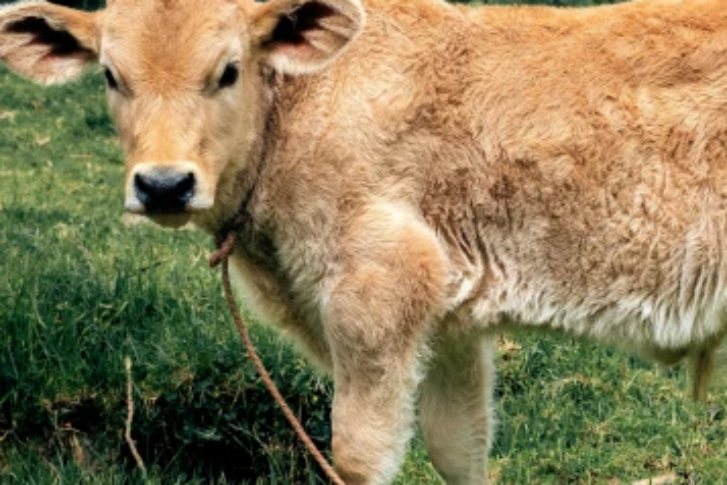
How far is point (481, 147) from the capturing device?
5993 millimetres

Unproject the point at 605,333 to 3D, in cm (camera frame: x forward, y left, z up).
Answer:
(592, -94, -35)

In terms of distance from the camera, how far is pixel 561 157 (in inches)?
233

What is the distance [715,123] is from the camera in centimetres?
578

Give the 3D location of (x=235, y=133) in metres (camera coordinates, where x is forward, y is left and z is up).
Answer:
(5.84, 0.48, 0.41)

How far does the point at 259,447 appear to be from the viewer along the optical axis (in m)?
7.60

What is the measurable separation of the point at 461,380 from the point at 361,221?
3.33 feet

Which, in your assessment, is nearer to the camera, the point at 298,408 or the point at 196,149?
the point at 196,149

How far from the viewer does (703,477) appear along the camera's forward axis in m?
7.61

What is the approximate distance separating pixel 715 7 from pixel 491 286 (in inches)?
56.4

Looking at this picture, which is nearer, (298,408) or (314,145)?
(314,145)

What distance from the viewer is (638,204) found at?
228 inches

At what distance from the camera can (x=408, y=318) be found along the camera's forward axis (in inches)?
227

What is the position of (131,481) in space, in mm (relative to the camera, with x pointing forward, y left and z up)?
(7334, 1092, -1130)

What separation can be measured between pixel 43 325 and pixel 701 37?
3.69 m

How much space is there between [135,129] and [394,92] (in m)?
1.04

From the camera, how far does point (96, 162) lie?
16664 mm

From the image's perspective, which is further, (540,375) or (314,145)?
(540,375)

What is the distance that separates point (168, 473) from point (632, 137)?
293cm

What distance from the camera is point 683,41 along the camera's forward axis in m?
5.92

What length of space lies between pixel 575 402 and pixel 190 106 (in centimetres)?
368
